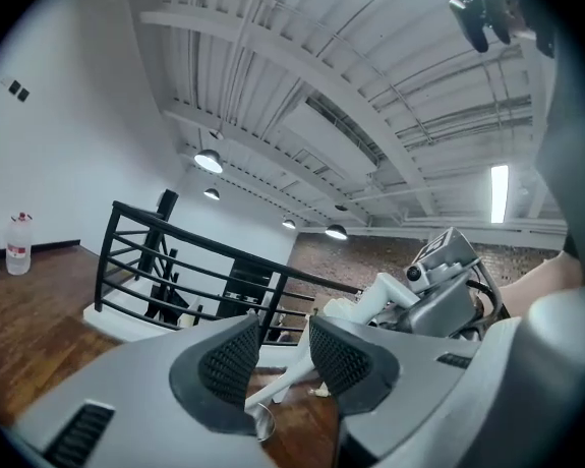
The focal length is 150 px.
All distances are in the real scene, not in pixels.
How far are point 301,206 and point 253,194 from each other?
196.0cm

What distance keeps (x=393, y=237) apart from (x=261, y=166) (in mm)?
3915

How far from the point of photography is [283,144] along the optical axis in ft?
9.016

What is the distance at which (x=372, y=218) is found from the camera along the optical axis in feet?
14.274

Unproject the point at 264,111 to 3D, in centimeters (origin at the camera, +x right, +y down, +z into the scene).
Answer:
(-43.1, -195.3, 203.9)

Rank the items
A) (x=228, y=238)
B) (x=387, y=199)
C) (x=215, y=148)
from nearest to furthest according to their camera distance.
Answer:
(x=387, y=199) < (x=215, y=148) < (x=228, y=238)

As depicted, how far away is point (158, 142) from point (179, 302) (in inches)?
183.87

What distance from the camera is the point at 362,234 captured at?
4.424 metres

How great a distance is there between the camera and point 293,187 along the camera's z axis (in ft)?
14.761

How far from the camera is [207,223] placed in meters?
5.112

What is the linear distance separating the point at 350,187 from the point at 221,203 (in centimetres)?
440.8

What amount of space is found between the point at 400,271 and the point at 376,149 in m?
2.774

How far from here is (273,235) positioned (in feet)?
20.772

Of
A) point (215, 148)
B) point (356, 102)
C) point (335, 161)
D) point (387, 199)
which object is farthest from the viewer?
point (215, 148)

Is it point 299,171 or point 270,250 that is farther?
point 270,250

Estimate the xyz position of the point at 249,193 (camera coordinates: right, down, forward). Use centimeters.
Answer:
(-166.4, -158.5, 577.1)

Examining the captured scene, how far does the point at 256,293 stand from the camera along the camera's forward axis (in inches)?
257.77

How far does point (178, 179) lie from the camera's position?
4305 millimetres

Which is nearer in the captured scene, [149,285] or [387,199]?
[149,285]

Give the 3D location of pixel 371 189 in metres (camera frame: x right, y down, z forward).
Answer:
(1.505, -0.840, 2.692)

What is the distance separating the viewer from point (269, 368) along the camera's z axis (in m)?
1.101

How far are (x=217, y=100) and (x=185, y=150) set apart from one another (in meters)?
2.412

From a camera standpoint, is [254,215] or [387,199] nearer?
[387,199]
